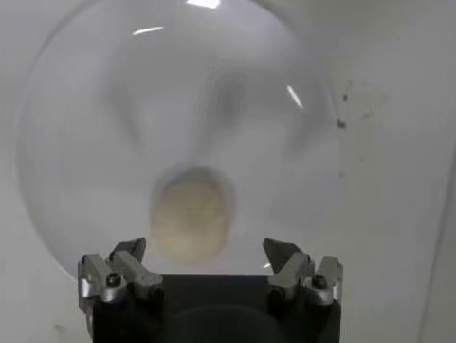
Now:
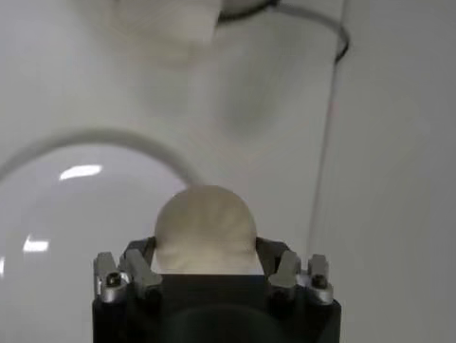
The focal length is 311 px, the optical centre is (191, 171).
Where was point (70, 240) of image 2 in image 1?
[142, 141]
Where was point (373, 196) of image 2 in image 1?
out of view
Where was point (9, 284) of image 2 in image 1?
[73, 190]
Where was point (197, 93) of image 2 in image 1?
out of view
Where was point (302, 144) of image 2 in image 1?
[440, 27]
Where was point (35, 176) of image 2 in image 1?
[100, 54]
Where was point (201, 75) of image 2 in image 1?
out of view
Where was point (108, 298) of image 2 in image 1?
on the gripper
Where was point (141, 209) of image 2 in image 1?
[228, 105]
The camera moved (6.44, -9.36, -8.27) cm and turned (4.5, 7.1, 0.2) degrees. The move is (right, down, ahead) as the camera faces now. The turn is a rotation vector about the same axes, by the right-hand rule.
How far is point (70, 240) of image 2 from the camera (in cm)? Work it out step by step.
Same point in image 1: (142, 141)
Lens distortion: small
With the camera's turn undone = (142, 141) rotated by (-4.5, -7.1, -0.2) degrees = (102, 165)
Parallax in y = 165 − 240 = -75 px
Pixels from centre = 165 − 171 = -6 px
Depth = (focal length × move down − pixels from centre × move ahead) ÷ parallax = (311 × (-9.36) − (-6) × (-8.27)) ÷ (-75) = (-2910.96 − 49.62) ÷ (-75) = -2960.58 ÷ (-75) = 39.5 cm
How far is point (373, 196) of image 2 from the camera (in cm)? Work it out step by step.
Same point in image 1: out of view, so can't triangulate
Depth ≈ 49.2 cm
